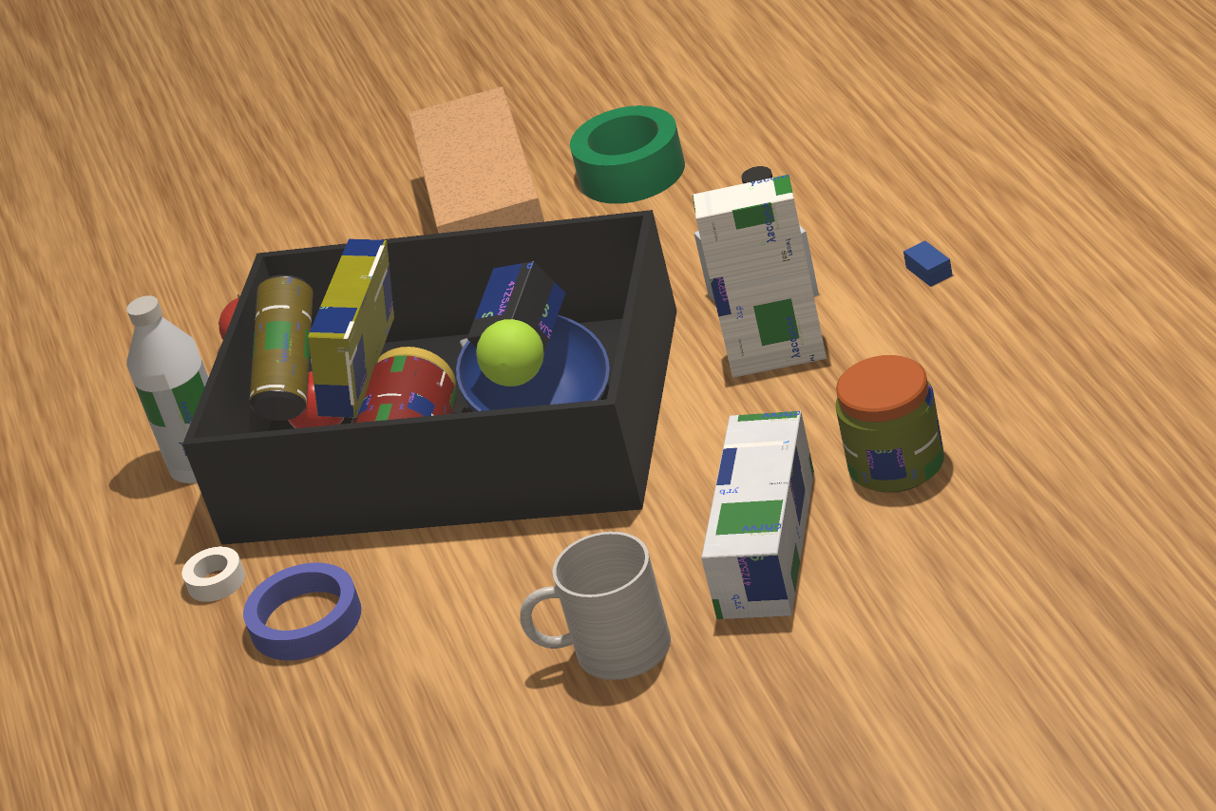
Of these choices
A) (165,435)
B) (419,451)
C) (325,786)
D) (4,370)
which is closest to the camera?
(325,786)

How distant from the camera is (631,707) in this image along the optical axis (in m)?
2.21

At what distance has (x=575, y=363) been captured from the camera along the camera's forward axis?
2.57 metres

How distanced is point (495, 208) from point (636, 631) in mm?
619

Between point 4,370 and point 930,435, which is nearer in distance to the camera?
point 930,435

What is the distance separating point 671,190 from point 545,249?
0.846 ft

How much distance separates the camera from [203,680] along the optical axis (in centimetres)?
235.0

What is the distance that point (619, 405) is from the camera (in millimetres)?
2358

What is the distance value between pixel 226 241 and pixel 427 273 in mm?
374

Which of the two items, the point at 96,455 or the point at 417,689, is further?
the point at 96,455

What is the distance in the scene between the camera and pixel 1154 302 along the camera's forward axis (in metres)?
2.49

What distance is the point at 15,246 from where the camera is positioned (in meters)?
3.01

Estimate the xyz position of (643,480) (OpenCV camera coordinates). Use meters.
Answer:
(0.032, 0.067, 2.425)

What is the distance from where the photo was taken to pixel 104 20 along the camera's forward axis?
3417mm

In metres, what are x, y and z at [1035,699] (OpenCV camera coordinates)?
(0.335, 0.230, 2.118)

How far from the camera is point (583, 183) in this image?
2834 millimetres

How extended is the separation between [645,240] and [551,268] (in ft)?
0.42
